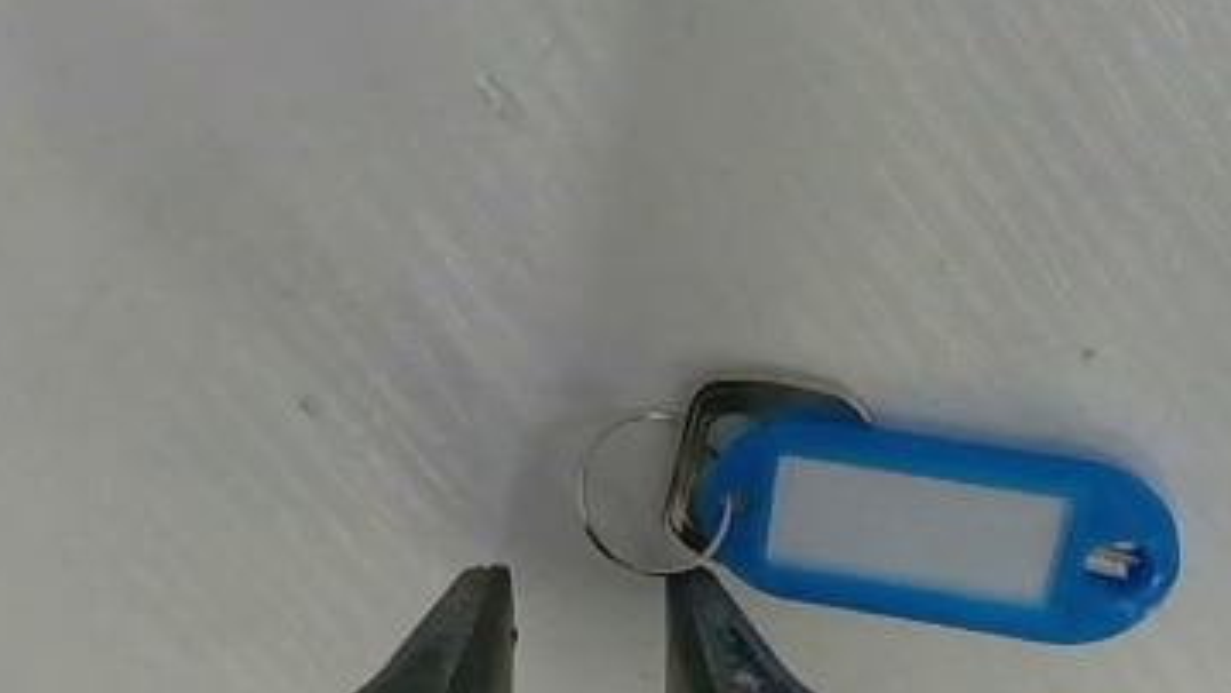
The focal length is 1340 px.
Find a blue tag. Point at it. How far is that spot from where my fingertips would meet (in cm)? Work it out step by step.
Where the fingertips would meet: at (582, 592), depth ≈ 14.9 cm
Blue tag: at (989, 540), depth ≈ 14.0 cm
Ahead = object depth - fingertip depth = 14.0 - 14.9 = -0.9 cm
Right of the fingertips ≈ 4.3 cm
Down from the fingertips ≈ -0.7 cm
Straight-line distance = sqrt(ahead^2 + right^2 + down^2) = sqrt((-0.9)^2 + 4.3^2 + (-0.7)^2) = 4.4 cm
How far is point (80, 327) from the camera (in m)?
0.15
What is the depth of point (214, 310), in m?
0.15
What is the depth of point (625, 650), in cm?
15.7
